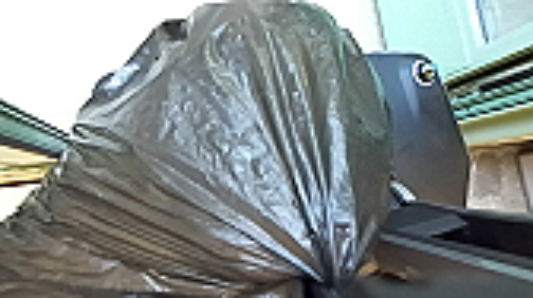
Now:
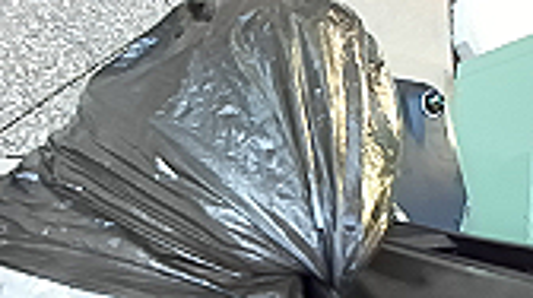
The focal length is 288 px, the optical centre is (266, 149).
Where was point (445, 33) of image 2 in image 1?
out of view
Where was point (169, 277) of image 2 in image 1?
out of view
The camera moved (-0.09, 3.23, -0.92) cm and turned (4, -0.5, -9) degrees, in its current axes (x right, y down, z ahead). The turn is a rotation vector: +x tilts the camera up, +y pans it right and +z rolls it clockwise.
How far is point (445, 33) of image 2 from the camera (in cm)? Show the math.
Same point in image 1: out of view, so can't triangulate
Depth by eye ~ 109.9 cm
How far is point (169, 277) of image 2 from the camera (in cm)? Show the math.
Same point in image 1: out of view, so can't triangulate
Depth by eye ~ 13.0 cm
